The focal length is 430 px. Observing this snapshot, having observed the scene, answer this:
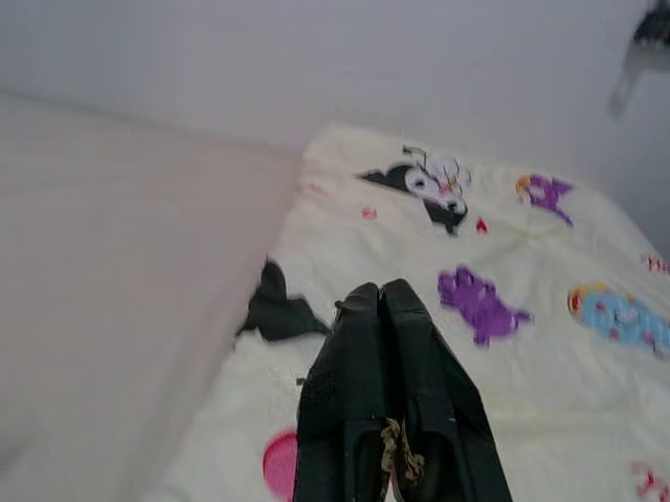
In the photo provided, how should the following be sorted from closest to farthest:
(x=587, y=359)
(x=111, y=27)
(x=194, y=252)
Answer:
(x=587, y=359)
(x=194, y=252)
(x=111, y=27)

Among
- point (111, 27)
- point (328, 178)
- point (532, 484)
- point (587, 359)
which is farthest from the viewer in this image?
point (111, 27)

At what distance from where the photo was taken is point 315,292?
0.429 metres

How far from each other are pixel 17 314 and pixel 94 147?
0.446 meters

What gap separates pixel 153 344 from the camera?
1.308 feet

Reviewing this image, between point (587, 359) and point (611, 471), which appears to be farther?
point (587, 359)

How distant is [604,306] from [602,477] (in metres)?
0.252

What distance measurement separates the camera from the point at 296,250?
1.581 ft

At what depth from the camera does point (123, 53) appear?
32.54 inches

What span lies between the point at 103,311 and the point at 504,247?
50.4 centimetres

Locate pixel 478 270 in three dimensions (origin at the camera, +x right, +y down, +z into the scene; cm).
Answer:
(17.9, 3.0, 52.5)

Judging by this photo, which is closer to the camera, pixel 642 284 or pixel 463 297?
pixel 463 297

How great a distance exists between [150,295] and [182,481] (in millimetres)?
215

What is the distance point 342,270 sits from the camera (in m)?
0.465

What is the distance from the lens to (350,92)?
31.82 inches

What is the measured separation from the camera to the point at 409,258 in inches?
20.19

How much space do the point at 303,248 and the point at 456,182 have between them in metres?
0.372

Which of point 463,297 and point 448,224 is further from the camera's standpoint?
point 448,224

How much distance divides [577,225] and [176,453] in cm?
67.6

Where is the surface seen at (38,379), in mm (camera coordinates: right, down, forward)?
(-246, 110, 351)

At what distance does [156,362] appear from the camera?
382 mm

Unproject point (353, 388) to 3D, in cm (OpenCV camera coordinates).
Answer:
(0.3, 2.3, 6.7)

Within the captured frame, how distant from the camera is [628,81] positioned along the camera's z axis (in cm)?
75.1
